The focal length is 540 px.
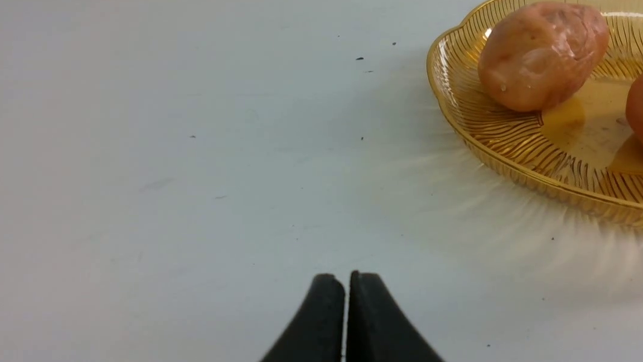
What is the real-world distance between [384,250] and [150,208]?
13.3 centimetres

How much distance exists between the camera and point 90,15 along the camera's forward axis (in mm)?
476

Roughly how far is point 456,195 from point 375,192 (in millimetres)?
46

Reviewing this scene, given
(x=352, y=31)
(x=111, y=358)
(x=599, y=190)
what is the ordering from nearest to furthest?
(x=111, y=358)
(x=599, y=190)
(x=352, y=31)

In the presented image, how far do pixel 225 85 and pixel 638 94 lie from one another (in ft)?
0.85

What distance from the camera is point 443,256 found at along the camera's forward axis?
27.7cm

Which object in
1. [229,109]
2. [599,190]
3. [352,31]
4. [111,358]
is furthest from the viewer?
[352,31]

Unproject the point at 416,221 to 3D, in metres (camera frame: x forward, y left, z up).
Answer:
(0.294, -0.051, -0.022)

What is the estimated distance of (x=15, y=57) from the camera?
1.406 feet

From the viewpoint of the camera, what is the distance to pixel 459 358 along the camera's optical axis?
235 millimetres

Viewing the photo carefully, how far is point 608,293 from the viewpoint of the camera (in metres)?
0.26

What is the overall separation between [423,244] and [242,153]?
126 mm

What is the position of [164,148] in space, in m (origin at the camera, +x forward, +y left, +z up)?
(0.345, 0.098, 0.021)

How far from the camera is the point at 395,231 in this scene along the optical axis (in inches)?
11.36

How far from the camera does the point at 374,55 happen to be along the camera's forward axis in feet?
1.37

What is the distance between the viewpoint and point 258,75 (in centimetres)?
40.2

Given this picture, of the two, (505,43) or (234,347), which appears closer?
(234,347)

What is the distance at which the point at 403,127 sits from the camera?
353 mm

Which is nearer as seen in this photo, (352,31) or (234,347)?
(234,347)

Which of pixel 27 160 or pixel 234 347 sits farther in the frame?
pixel 27 160

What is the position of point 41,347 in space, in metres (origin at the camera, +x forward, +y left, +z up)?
(0.246, 0.124, -0.074)

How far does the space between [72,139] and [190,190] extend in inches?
3.84
